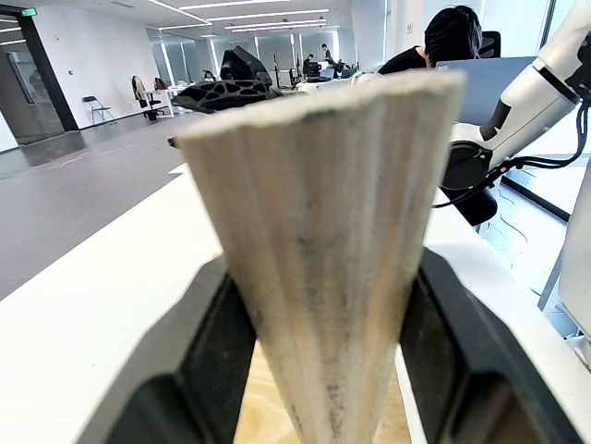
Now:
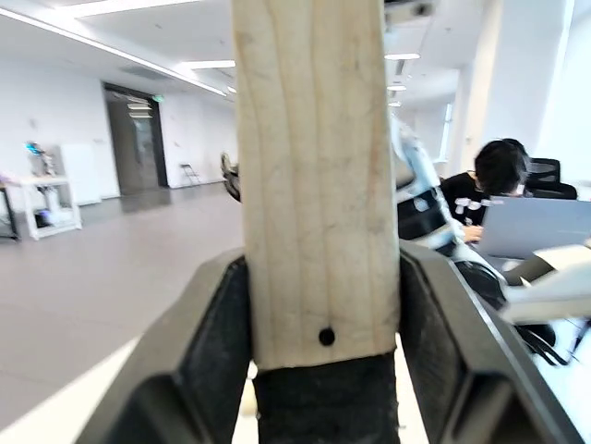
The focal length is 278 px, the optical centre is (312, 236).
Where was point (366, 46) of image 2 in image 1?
out of view
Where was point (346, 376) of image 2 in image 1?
moved
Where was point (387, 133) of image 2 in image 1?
moved
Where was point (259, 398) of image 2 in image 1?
on the gripper
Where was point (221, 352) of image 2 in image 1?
on the gripper
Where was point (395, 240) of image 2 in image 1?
moved
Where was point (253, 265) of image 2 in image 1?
moved
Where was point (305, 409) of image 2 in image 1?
moved
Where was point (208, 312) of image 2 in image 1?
on the gripper
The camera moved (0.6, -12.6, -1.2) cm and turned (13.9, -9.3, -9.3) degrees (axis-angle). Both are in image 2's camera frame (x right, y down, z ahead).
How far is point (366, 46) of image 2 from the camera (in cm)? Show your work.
Same point in image 1: out of view, so can't triangulate
Depth ≈ 7.2 cm
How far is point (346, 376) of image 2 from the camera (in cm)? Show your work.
Same point in image 1: it moved, so can't triangulate
Depth ≈ 7.9 cm
